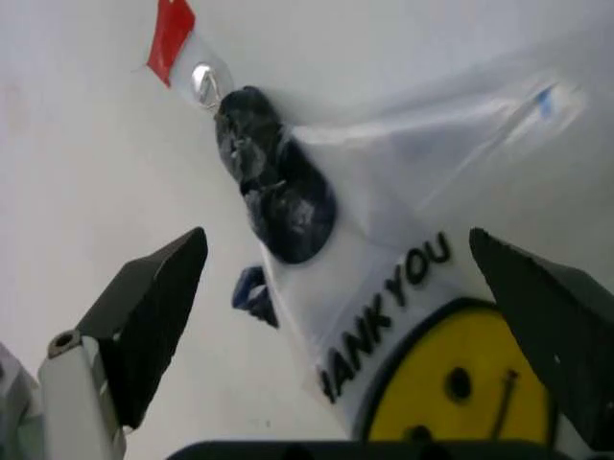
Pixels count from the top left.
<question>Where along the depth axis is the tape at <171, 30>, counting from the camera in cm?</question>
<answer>24.5</answer>
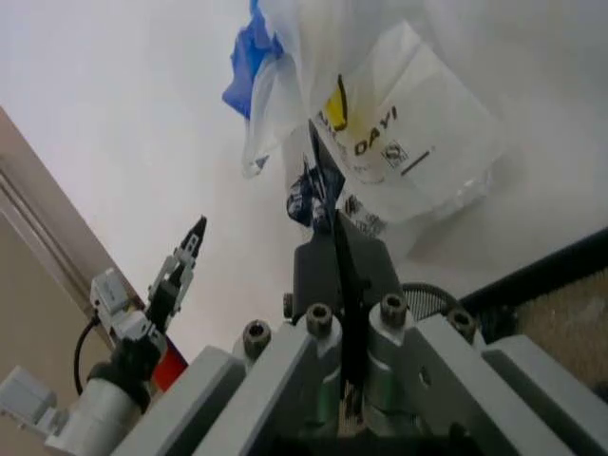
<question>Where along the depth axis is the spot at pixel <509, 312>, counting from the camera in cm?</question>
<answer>54.6</answer>
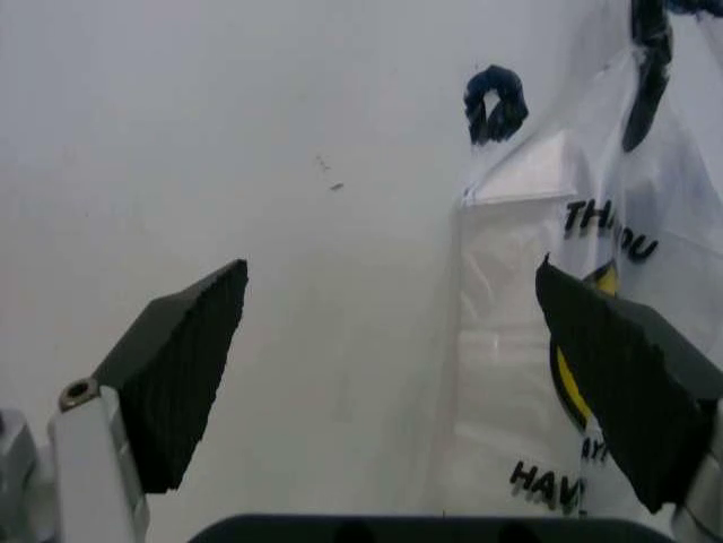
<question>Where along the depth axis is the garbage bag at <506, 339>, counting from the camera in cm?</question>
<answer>31.0</answer>
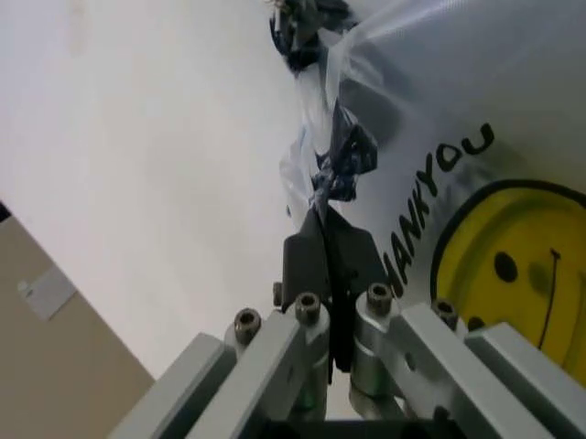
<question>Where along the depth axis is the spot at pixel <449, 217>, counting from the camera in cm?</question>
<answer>21.1</answer>
